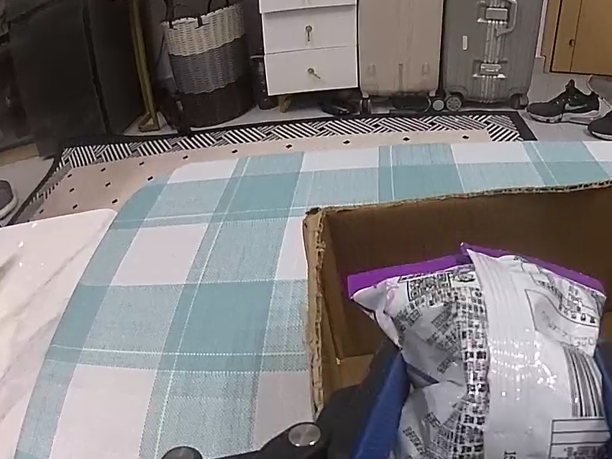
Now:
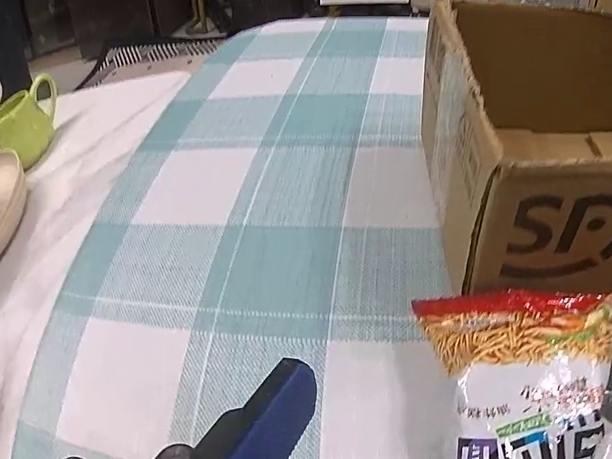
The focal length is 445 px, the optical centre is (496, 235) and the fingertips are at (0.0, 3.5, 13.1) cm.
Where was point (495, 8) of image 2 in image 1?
[388, 211]
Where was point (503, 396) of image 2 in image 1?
out of view
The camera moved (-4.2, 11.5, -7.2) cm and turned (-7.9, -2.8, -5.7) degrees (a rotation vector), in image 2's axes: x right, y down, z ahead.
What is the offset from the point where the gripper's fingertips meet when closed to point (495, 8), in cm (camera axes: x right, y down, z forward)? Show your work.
In image 1: (388, 211)
Lens distortion: too large to triangulate
Estimated depth: about 30.3 cm
Right of the camera: about -0.1 cm
Down from the camera: about -17.1 cm
Offset = (right, down, depth) - fingertips = (-0.1, -17.1, 30.3) - (0.0, 3.5, 13.1) = (-0.1, -20.6, 17.2) cm
Between the fingers? no
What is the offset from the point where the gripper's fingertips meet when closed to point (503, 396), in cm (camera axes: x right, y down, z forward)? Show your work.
In image 1: out of view, so can't triangulate
Estimated depth: about 18.8 cm
Right of the camera: about 0.3 cm
Down from the camera: about 7.1 cm
Offset = (right, down, depth) - fingertips = (0.3, 7.1, 18.8) - (0.0, 3.5, 13.1) = (0.3, 3.6, 5.7) cm
Between the fingers? no
